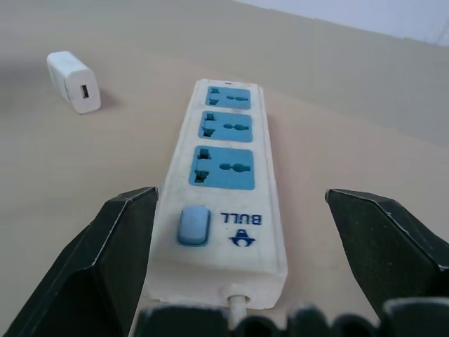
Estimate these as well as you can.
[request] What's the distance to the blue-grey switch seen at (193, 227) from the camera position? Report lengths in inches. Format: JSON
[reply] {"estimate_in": 4.4}
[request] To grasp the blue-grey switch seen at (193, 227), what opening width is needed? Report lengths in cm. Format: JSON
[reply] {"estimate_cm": 1.2}
